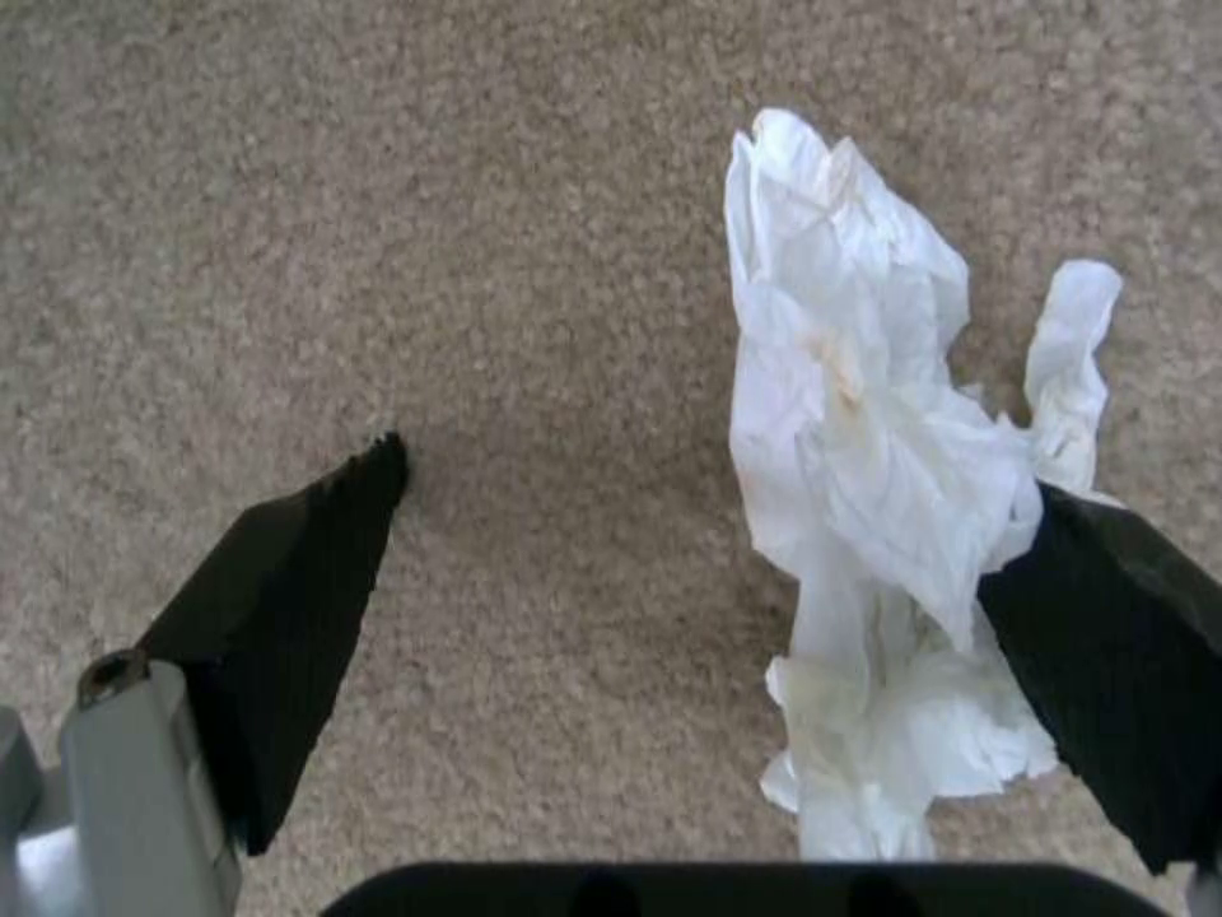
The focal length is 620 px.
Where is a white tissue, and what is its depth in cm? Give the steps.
Pixel: (901, 634)
Opposite edges: (741, 483), (1088, 483)
Apparent size = 1088 − 741 = 347 px
Actual size ≈ 6.4 cm
Depth = focal length × actual size ÷ apparent size = 620 × 6.4 ÷ 347 = 11.4 cm
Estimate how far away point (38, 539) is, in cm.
12.5
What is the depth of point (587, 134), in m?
0.118
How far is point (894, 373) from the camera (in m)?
0.104
